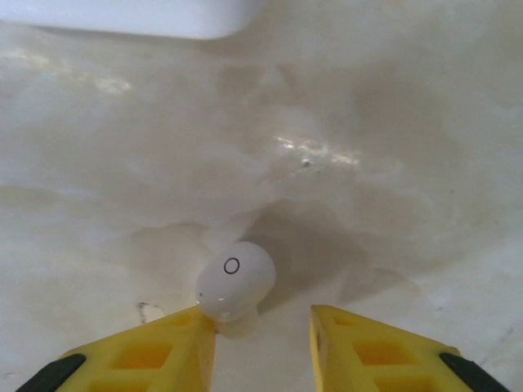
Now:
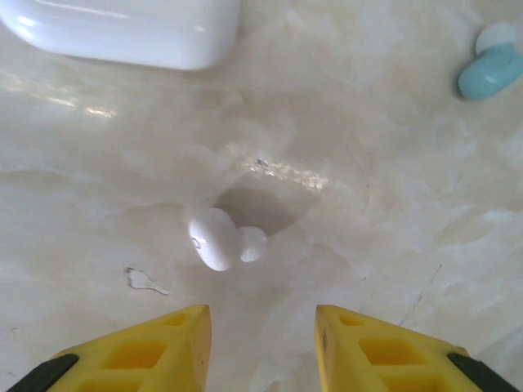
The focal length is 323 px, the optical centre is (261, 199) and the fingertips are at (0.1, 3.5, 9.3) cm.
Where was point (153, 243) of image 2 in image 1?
[169, 273]
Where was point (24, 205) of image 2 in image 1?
[5, 230]
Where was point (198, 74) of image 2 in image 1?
[220, 45]
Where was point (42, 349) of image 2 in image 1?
out of view
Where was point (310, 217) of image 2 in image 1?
[374, 235]
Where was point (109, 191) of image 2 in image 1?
[110, 210]
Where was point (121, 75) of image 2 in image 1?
[114, 51]
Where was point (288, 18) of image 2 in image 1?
out of view
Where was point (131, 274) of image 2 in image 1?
[145, 310]
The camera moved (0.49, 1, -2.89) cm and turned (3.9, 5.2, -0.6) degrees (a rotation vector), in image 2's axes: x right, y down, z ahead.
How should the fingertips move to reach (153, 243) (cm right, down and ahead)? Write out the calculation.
Match in image 1: (169, 273)
Lens distortion: small
With the camera's turn undone = (169, 273) rotated by (-3.9, -5.2, 0.6) degrees = (133, 298)
Shift in y = 298 - 243 = 55 px
Pixels from centre = 298 - 199 = 99 px
Depth = (focal length * move down - pixels from centre * move ahead) / shift = (323 * 1 - 99 * (-2.89)) / 55 = (323 - (-286.11)) / 55 = 609.11 / 55 = 11.1 cm
Right of the camera = (x - centre x) * depth / focal length = (153 - 261) * 11.1 / 323 = -3.7 cm
Down from the camera = (y - centre y) * depth / focal length = (243 - 199) * 11.1 / 323 = 1.5 cm
Offset = (right, down, depth) - fingertips = (-3.7, 1.5, 11.1) - (0.1, 3.5, 9.3) = (-3.8, -2.0, 1.8) cm
Would closing now pinch that exact spot? no
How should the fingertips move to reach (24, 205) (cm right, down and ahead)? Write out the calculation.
Match in image 1: (5, 230)
Lens distortion: small
With the camera's turn undone = (5, 230) rotated by (-3.9, -5.2, 0.6) degrees = (-50, 253)
Shift in x = -50 - 24 = -74 px
Pixels from centre = -50 - 261 = -311 px
Depth = (focal length * move right - pixels from centre * move ahead) / shift = (323 * 0.49 - (-311) * (-2.89)) / (-74) = (158.27 - 898.79) / (-74) = -740.52 / (-74) = 10.0 cm
Right of the camera: about -7.5 cm
Down from the camera: about 0.2 cm
Offset = (right, down, depth) - fingertips = (-7.5, 0.2, 10.0) - (0.1, 3.5, 9.3) = (-7.6, -3.3, 0.7) cm
Would closing now pinch that exact spot? no
